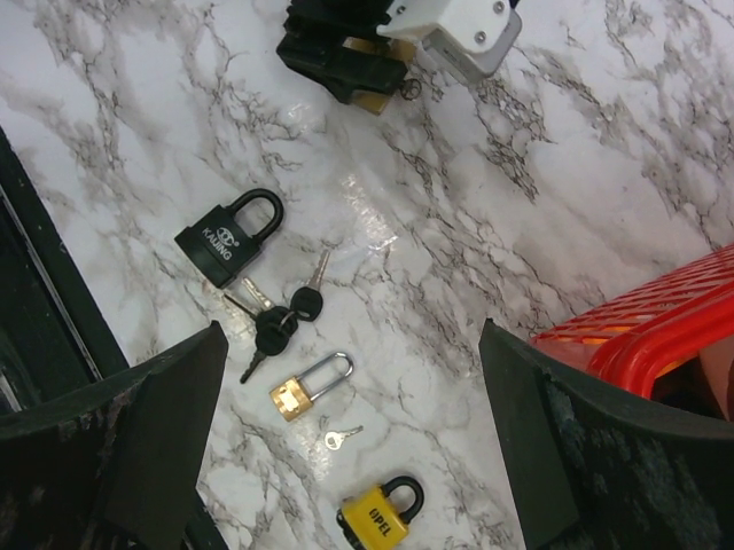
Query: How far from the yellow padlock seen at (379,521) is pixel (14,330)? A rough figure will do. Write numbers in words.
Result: thirty-five centimetres
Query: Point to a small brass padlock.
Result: (304,390)
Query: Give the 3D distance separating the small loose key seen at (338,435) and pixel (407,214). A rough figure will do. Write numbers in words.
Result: twenty centimetres
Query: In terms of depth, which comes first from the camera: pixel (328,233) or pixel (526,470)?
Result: pixel (526,470)
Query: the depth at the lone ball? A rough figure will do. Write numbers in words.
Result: lone ball not found
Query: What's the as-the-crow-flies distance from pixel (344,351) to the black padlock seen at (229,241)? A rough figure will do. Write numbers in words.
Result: thirteen centimetres
